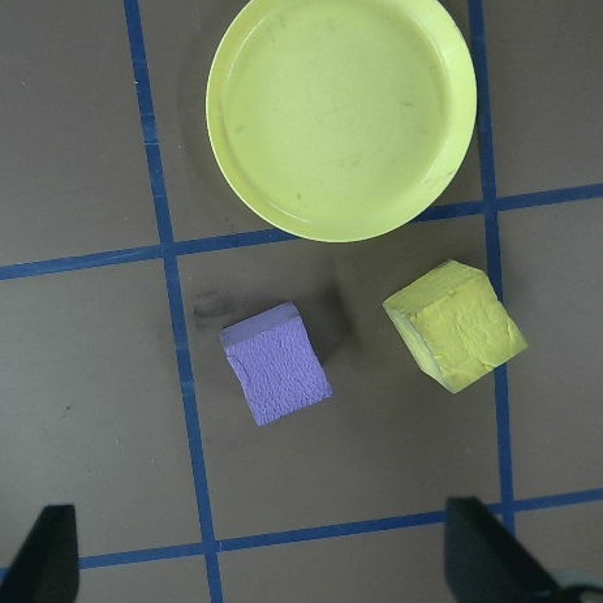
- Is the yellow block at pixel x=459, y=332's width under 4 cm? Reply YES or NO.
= NO
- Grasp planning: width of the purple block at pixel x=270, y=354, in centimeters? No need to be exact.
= 5
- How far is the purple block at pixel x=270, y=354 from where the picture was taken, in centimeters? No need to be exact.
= 39
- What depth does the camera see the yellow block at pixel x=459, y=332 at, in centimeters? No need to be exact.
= 39
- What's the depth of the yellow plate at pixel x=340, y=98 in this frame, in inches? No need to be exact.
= 17
